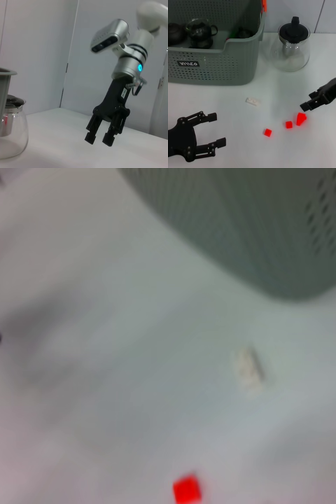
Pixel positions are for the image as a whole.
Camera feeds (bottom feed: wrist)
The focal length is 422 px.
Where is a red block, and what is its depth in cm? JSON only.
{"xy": [186, 490], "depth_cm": 29.6}
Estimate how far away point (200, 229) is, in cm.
35.0
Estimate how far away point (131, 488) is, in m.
0.315
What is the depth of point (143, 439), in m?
0.331
